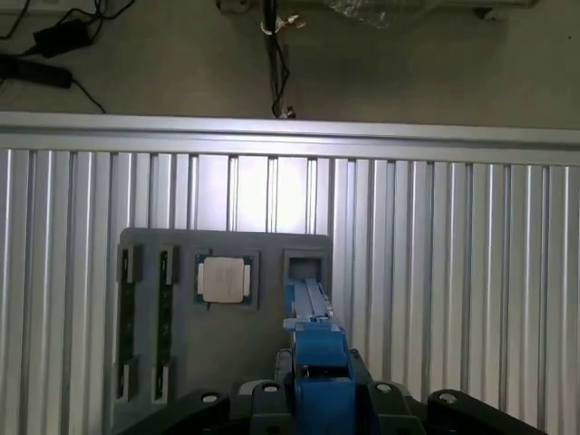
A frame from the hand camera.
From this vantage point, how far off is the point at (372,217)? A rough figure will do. about 36 cm
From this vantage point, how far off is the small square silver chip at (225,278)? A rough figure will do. about 33 cm
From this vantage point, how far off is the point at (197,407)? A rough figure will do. about 9 cm
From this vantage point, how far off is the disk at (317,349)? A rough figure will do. about 11 cm
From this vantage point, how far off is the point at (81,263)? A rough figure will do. about 35 cm
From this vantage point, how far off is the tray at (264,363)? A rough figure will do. about 34 cm
